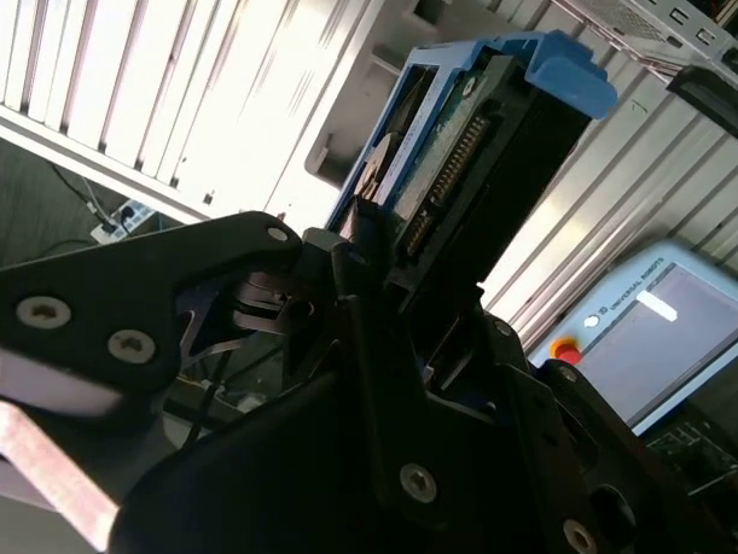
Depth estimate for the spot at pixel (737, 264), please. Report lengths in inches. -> I'd say 22.2 inches.
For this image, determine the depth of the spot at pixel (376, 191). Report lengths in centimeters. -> Roughly 17.8 centimeters.
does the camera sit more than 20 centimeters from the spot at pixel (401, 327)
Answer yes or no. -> no
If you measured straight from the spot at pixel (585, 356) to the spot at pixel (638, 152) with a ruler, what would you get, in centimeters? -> Estimated: 25.4 centimeters.
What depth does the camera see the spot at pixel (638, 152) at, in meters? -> 0.498 meters, roughly.
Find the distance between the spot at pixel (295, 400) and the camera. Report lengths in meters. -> 0.077 meters.
